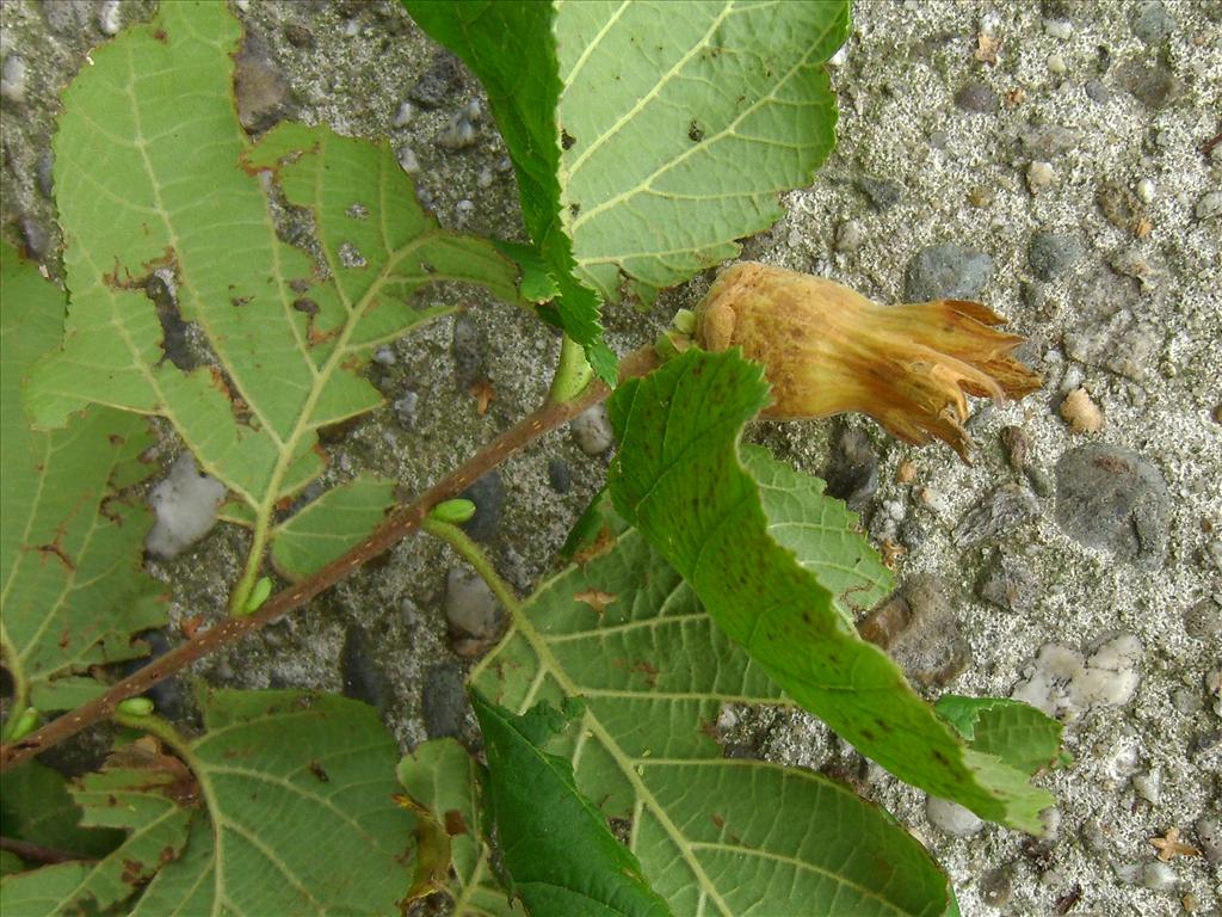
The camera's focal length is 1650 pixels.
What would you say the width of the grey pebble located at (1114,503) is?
0.6 inches.

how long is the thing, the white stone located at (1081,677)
0.7 inches.

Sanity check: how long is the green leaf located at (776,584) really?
2.7 inches.

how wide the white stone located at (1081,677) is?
0.3 inches.

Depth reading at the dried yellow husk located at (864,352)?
8.6 inches.

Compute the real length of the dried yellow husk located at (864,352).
1.8 inches.

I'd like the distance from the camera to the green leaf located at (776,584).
7.3 inches.

